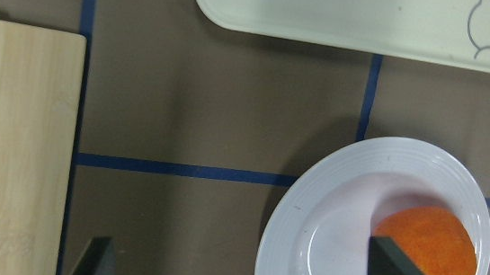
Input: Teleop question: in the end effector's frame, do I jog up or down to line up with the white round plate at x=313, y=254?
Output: down
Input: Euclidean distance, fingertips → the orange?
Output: approximately 9.9 inches
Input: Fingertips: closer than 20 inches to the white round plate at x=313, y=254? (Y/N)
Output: Y
